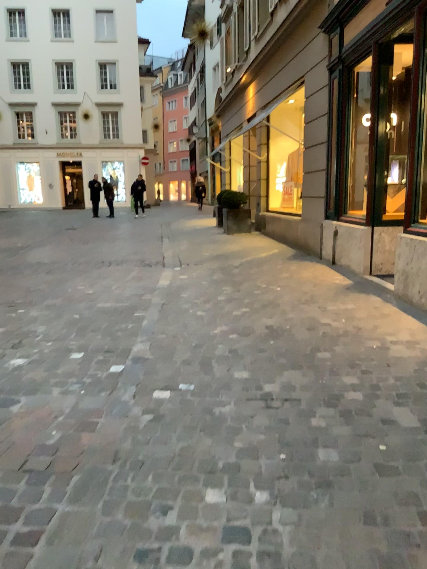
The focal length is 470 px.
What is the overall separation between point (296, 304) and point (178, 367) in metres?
1.86

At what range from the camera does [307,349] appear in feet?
11.4

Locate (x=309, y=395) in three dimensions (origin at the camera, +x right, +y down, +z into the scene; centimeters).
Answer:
(56, 68, 273)

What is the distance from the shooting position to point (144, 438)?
230 centimetres

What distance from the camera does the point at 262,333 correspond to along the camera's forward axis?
385 centimetres

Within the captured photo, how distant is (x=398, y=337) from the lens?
3.63 m

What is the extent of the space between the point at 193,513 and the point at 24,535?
0.60 m

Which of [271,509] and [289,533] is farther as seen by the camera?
[271,509]

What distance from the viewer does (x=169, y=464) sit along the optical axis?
2.08 metres

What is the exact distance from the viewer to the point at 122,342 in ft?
12.0

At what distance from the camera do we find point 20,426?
95.0 inches

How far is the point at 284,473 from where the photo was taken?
2.02 m

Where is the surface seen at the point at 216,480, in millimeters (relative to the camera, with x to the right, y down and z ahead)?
(13, 842, 1973)

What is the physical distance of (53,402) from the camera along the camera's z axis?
268cm

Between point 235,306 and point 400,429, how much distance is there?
95.6 inches

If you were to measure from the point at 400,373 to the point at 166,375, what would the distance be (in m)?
1.47

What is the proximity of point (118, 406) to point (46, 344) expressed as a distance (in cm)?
128

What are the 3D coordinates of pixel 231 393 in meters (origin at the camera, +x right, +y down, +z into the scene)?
(0.11, 0.68, 2.79)

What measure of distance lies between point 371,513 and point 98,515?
1.02 meters
